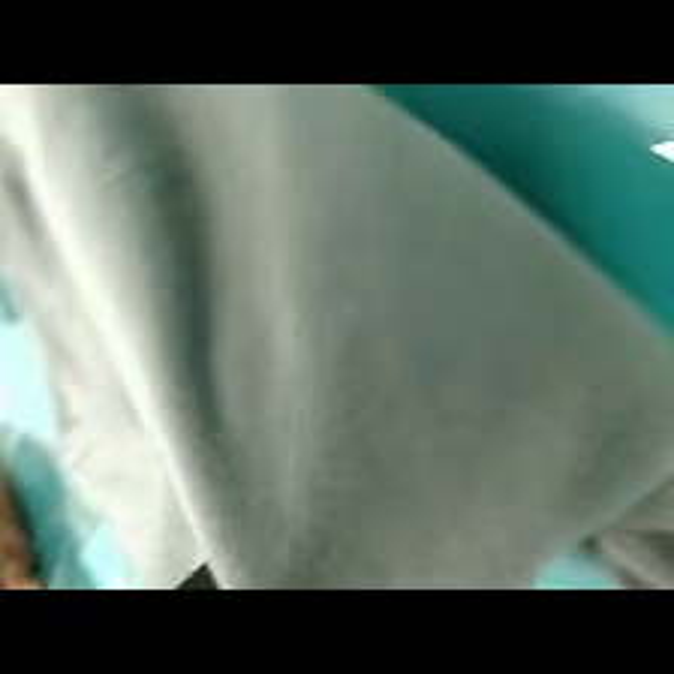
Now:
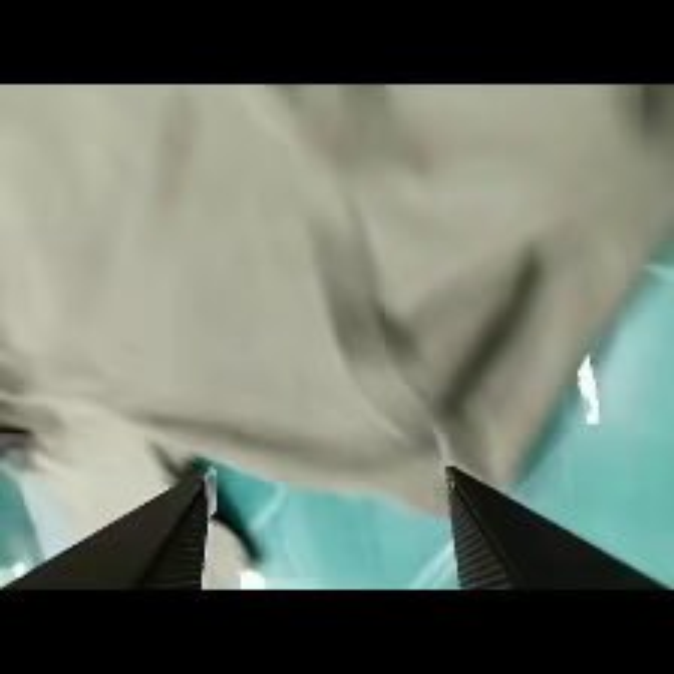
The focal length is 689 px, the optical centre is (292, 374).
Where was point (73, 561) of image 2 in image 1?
on the gripper
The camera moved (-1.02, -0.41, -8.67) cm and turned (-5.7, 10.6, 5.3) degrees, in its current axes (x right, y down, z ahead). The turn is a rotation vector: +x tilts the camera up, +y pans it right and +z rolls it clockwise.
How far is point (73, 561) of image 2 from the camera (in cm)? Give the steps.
In image 1: it moves with the camera, so can't triangulate
Depth ~ 13.9 cm
